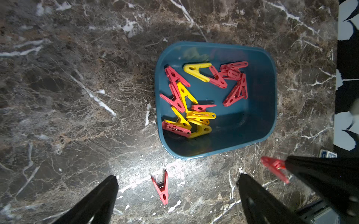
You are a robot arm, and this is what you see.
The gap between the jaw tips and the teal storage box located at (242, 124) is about 259 millimeters.
